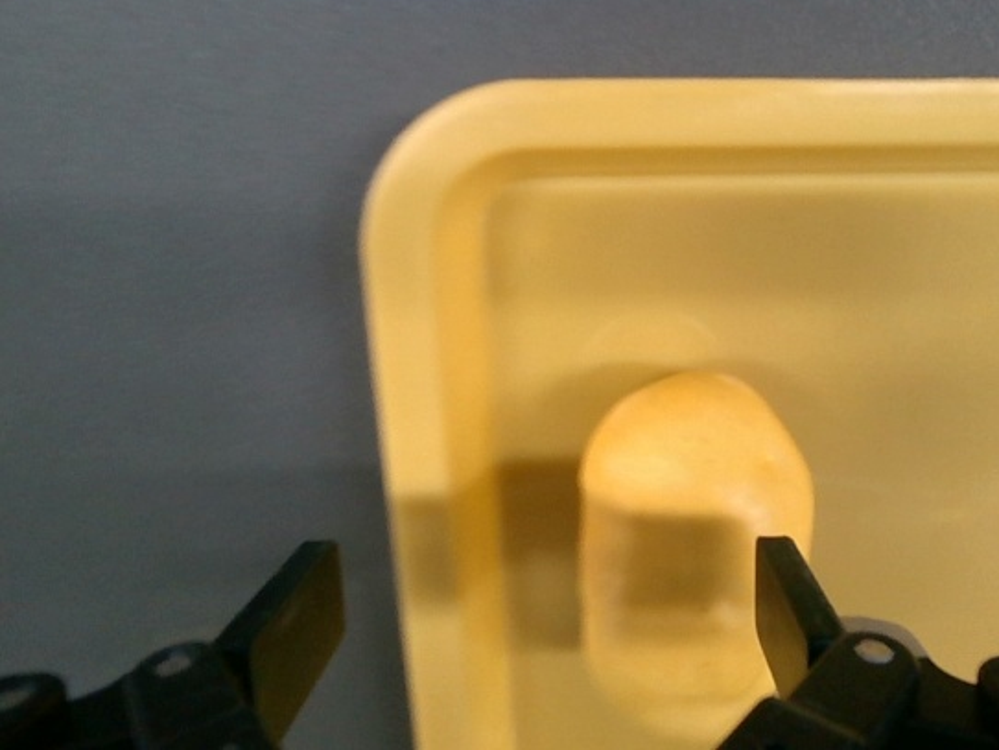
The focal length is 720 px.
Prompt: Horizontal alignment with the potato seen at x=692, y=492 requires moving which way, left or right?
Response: right

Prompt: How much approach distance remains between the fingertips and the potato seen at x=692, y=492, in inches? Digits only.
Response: 0.4

